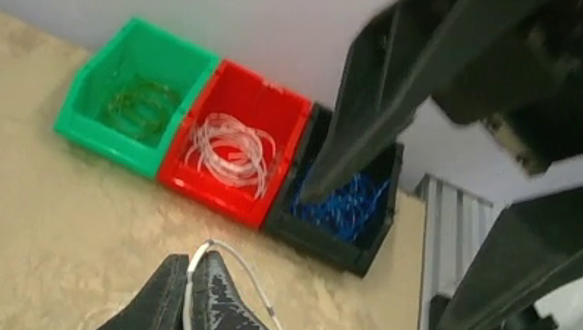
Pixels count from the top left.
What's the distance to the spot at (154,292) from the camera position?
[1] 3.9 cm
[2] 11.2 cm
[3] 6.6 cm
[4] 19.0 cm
[2]
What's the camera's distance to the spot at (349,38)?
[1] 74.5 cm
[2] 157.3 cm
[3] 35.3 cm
[1]
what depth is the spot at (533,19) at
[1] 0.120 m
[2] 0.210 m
[2]
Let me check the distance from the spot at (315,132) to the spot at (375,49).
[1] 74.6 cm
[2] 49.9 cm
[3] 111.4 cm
[2]
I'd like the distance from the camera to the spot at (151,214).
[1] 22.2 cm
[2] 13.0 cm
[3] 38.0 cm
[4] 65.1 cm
[4]
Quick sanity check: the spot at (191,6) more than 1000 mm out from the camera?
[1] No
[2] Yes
[1]
